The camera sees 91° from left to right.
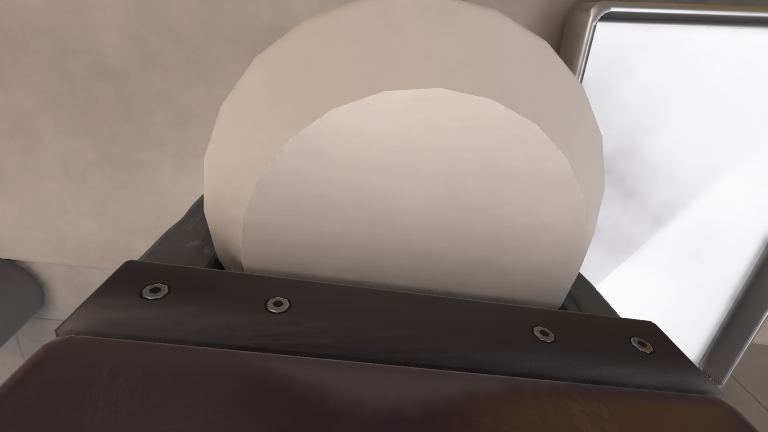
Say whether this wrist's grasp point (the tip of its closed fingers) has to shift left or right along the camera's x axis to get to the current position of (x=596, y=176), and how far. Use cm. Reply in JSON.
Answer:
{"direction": "right", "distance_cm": 4.9}

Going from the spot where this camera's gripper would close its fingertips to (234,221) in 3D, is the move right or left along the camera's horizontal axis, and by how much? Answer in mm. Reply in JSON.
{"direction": "left", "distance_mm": 27}

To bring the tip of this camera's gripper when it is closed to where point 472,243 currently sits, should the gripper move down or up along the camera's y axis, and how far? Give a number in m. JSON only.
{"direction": "down", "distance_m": 0.018}

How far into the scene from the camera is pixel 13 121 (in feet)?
0.985

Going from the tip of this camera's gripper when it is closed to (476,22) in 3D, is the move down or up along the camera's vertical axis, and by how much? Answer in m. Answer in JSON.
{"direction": "up", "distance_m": 0.024}

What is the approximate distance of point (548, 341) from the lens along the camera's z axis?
7.1cm

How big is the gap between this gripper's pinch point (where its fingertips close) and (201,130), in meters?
0.200

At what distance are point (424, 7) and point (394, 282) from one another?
0.054 meters

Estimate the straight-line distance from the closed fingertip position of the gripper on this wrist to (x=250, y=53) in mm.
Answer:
178

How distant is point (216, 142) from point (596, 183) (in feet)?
0.272

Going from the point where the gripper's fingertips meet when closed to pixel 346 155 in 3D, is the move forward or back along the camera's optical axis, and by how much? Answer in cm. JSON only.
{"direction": "back", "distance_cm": 11.9}

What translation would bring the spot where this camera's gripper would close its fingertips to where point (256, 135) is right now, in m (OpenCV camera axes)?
(-0.021, -0.003, -0.114)

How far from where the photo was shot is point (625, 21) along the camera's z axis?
277 millimetres

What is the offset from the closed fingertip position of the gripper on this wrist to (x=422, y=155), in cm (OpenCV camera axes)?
(0.9, 0.2, -11.8)

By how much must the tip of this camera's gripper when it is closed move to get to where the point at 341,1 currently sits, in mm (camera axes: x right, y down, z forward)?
(-28, -141, 87)

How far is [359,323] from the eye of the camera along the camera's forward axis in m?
0.067

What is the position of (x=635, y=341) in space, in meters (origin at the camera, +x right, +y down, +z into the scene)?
(0.050, 0.025, 0.075)

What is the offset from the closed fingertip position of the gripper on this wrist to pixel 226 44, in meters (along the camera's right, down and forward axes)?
(-0.115, -0.115, 0.096)

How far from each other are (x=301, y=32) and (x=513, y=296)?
7.0cm

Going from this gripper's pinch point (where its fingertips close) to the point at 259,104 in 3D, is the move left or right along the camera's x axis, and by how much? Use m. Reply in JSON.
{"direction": "left", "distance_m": 0.021}
